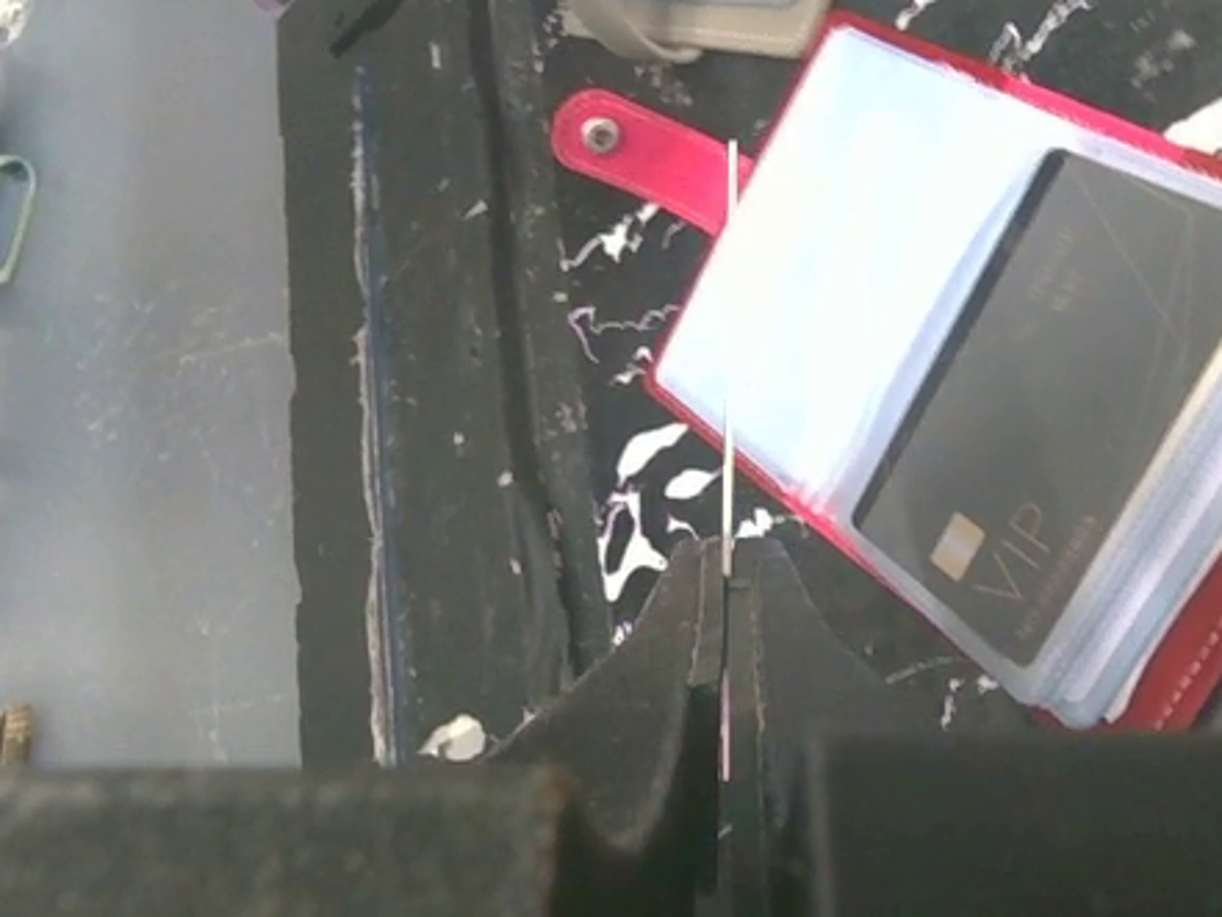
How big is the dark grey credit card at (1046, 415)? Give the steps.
Physical span ≈ 8.4 cm
Edges: (945, 602), (1168, 193)
Span in pixels = √((1168 - 945)² + (602 - 193)²) = 466 px
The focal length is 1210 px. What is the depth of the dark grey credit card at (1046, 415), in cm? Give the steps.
Depth = focal length · physical span / span in pixels = 1210 · 8.4 / 466 = 21.8 cm
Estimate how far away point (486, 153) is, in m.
0.396
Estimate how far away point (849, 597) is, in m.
0.260
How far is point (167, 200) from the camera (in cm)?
58.0
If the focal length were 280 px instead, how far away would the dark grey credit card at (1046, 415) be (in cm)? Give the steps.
Depth = focal length · physical span / span in pixels = 280 · 8.4 / 466 = 5.0 cm
